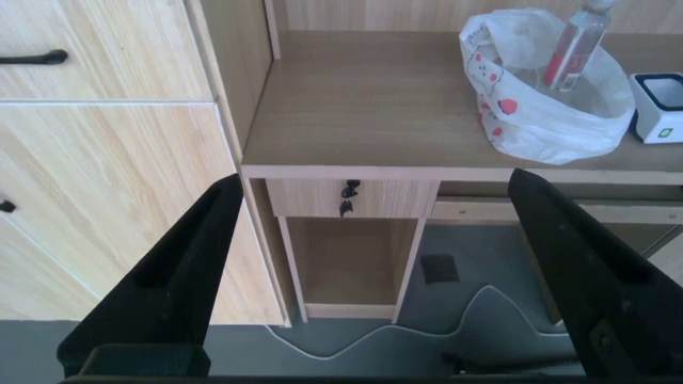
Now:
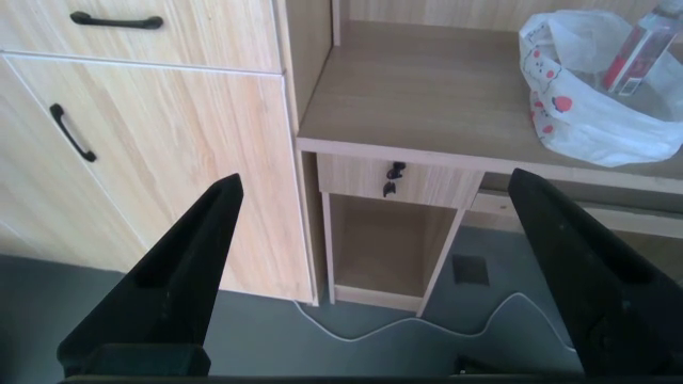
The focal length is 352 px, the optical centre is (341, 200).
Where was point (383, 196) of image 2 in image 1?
[341, 215]
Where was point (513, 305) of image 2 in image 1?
[484, 298]
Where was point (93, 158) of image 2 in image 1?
[11, 208]
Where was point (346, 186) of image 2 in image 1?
[301, 208]
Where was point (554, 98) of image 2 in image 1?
[500, 101]
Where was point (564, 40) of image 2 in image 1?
[503, 39]
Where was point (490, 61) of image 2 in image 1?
[435, 64]
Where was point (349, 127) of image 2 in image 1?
[296, 148]
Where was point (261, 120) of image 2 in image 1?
[199, 150]
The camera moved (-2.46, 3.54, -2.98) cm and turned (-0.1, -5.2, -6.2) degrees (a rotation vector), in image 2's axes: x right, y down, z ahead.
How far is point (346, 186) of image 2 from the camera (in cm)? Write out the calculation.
In image 1: (301, 208)
Lens distortion: small
With the camera's turn undone = (301, 208) rotated by (0.1, 5.2, 6.2) degrees = (332, 205)
Shift in y = 205 - 186 = 19 px
Pixels from centre = 205 - 200 = 5 px
Depth = (focal length · move down - pixels from centre · move ahead) / shift = (352 · 3.54 - 5 · (-2.98)) / 19 = (1246.08 - (-14.9)) / 19 = 1260.98 / 19 = 66.4 cm
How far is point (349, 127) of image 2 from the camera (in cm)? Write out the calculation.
In image 1: (296, 148)
Lens distortion: small
With the camera's turn undone = (296, 148) rotated by (0.1, 5.2, 6.2) degrees = (334, 145)
Shift in y = 145 - 127 = 18 px
Pixels from centre = 145 - 200 = -55 px
Depth = (focal length · move down - pixels from centre · move ahead) / shift = (352 · 3.54 - (-55) · (-2.98)) / 18 = (1246.08 - 163.9) / 18 = 1082.18 / 18 = 60.1 cm
